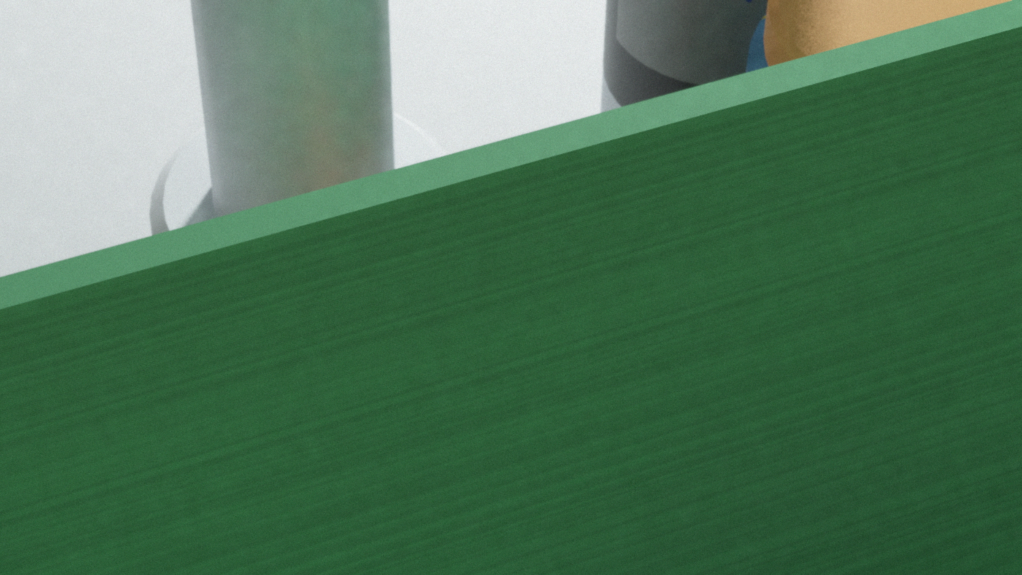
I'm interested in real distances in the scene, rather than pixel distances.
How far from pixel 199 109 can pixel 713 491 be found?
28.4cm

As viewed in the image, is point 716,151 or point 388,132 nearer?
point 716,151

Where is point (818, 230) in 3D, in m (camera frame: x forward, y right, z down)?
(0.416, 0.053, -0.010)

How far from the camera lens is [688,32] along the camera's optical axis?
0.608m

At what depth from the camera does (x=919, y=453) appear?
0.482m

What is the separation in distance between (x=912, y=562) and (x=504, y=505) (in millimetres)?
115

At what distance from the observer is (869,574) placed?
0.509m

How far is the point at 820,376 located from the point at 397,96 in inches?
11.00

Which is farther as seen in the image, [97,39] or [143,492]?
[97,39]

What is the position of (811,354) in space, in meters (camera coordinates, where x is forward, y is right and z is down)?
(0.442, 0.055, 0.012)

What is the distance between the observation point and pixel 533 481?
437 millimetres

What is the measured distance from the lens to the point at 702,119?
38.4 cm

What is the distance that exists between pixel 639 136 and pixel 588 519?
0.324 feet

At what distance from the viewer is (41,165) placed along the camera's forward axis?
2.240 ft

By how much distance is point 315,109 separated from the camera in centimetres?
57.5

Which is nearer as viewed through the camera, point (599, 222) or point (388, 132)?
point (599, 222)

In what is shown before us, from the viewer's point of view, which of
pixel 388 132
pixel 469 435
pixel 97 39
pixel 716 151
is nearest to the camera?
pixel 716 151

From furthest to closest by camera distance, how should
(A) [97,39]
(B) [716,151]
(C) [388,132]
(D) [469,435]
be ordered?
(A) [97,39] → (C) [388,132] → (D) [469,435] → (B) [716,151]

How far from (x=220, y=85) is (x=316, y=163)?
0.030 m

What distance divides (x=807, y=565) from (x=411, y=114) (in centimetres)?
24.5

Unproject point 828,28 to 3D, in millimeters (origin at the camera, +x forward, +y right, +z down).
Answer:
(519, 68, -56)

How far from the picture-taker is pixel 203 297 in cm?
36.9

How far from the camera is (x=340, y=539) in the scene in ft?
1.402
